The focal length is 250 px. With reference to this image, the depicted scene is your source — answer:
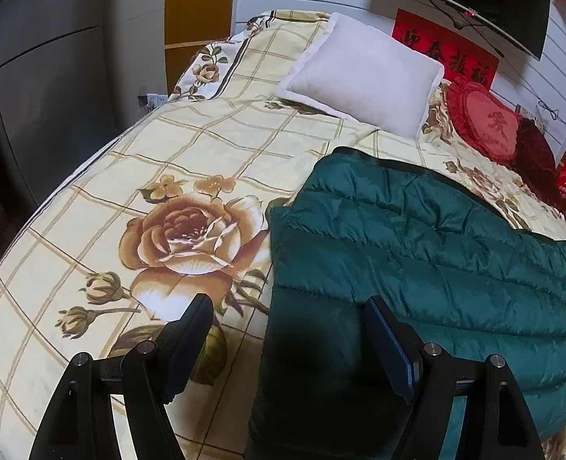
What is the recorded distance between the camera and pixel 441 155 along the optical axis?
47.6cm

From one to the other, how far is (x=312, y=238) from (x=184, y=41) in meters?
1.193

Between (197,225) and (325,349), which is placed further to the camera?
(197,225)

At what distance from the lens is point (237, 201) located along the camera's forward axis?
11.63 inches

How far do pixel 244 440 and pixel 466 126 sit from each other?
1.088 meters

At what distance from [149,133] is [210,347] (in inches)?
14.39

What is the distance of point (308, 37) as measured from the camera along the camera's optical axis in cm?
57.7

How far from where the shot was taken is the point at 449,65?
2.161ft

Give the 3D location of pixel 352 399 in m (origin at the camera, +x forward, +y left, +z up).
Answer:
(0.088, -0.031, -0.075)

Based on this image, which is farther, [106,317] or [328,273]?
[106,317]

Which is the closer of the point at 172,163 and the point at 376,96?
the point at 172,163

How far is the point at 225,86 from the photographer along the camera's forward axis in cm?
62.2

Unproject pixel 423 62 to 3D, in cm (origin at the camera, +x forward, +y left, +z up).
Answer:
(52.6, -41.5, 50.9)

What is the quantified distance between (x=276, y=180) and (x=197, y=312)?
0.252 m

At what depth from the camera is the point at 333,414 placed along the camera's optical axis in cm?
8.3

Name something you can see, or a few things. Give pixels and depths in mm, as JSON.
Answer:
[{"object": "dark green quilted puffer jacket", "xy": [431, 249], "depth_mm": 142}]

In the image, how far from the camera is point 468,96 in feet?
2.168

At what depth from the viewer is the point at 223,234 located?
0.848ft
